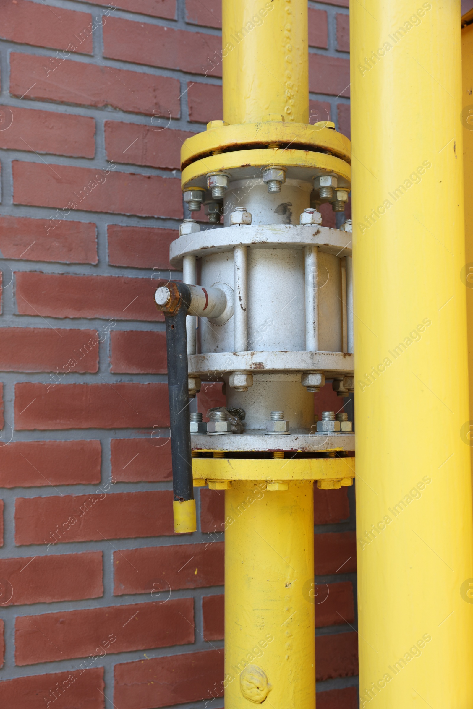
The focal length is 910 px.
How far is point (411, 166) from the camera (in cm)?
86.5
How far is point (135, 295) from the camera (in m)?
1.31
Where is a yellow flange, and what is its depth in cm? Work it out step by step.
Pixel: (263, 137)
Opposite edges: (184, 142), (347, 137)
Span in the image = √((347 - 184)² + (142 - 137)²) = 163 px
Real span ≈ 18.5 cm
Depth = focal length × real span / span in the image = 910 × 18.5 / 163 = 103.3 cm
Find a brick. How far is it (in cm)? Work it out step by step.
Pixel: (103, 631)
Opposite edges: (15, 642), (192, 619)
Span in the image = √((192 - 15)² + (642 - 619)²) = 178 px
Real span ≈ 24.8 cm
Depth = focal length × real span / span in the image = 910 × 24.8 / 178 = 126.8 cm
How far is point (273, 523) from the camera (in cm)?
104.6
